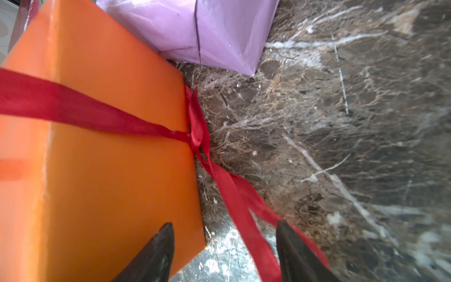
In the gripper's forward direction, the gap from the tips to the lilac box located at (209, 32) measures 5.7 centimetres.
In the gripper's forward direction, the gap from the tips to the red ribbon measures 1.6 centimetres.
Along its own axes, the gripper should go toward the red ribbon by 7.6 centimetres left and 6.6 centimetres up.
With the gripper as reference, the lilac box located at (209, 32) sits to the left.
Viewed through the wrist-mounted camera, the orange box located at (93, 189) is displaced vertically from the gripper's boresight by 3.1 centimetres up.
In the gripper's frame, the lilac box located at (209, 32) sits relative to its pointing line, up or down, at 10.0 centimetres up.
